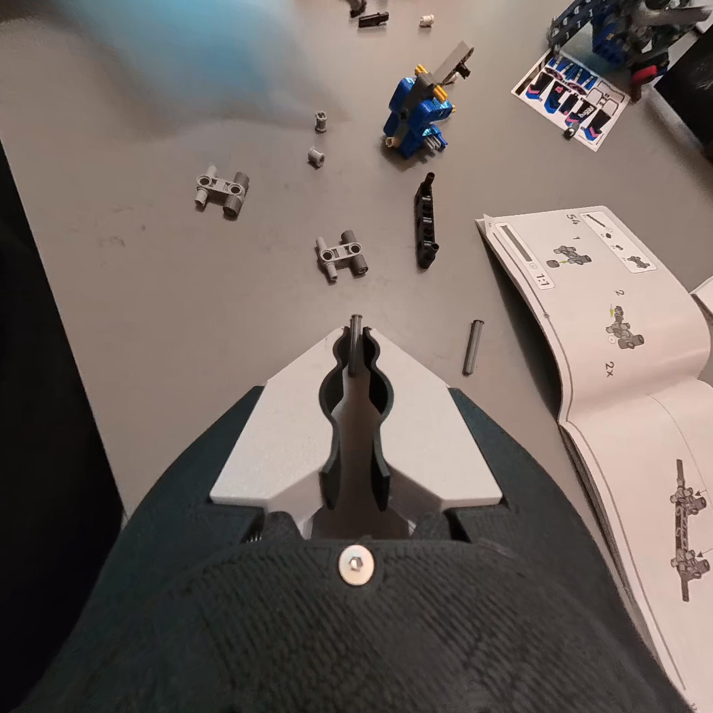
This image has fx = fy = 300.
Measured point to point, the surface at (399, 266) and the surface at (311, 324) are 6 cm apart.
The surface at (399, 266) sits 17 cm from the camera.
The distance from the camera to the surface at (431, 589) is 5 cm.
Between the surface at (311, 68) and the surface at (311, 324), the one that comes first in depth is the surface at (311, 324).
Along the camera's viewing axis, the surface at (99, 127) is 16 cm out.
Relative to the camera, the surface at (37, 145) sits at a depth of 16 cm.
The surface at (686, 592) appears at a camera distance of 14 cm.
Straight-line distance, the surface at (37, 145) to the surface at (99, 127): 3 cm.
